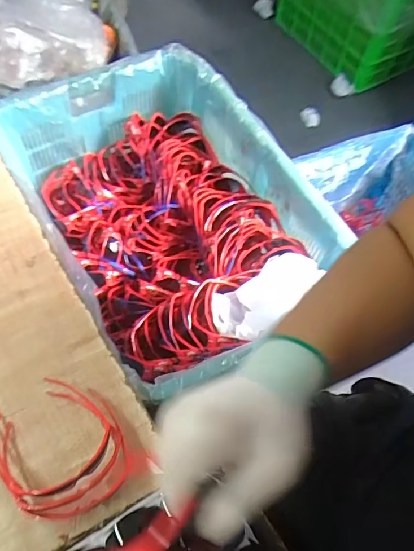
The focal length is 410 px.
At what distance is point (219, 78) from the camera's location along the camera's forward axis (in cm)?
96.5

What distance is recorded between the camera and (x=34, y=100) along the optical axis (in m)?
0.870

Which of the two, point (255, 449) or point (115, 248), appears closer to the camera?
point (255, 449)

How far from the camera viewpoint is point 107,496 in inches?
16.55

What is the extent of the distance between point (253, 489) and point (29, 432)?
35.6cm

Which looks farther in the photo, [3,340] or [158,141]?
[158,141]

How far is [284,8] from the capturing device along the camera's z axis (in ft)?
8.343

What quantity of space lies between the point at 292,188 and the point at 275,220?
0.208ft

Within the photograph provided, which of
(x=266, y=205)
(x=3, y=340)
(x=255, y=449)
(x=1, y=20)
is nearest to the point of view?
(x=255, y=449)

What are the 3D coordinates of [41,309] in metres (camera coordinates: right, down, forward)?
(-0.232, 0.055, 0.570)

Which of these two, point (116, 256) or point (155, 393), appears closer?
point (155, 393)

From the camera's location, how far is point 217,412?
8.90 inches

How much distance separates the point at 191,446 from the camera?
0.700 ft

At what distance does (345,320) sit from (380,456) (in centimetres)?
15.0

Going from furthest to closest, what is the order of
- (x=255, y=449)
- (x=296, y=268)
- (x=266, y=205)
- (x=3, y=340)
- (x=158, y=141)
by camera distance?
1. (x=158, y=141)
2. (x=266, y=205)
3. (x=296, y=268)
4. (x=3, y=340)
5. (x=255, y=449)

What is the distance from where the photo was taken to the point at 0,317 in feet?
1.826

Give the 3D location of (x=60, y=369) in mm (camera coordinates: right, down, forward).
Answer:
(-193, 128, 515)

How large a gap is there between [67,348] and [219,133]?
604mm

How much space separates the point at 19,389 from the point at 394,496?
0.437m

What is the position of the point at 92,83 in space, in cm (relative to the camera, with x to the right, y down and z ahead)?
(-23.0, -34.7, 93.0)

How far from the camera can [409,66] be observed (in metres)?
2.598

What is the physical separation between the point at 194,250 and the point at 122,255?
5.91 inches

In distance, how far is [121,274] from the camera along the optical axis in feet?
2.819
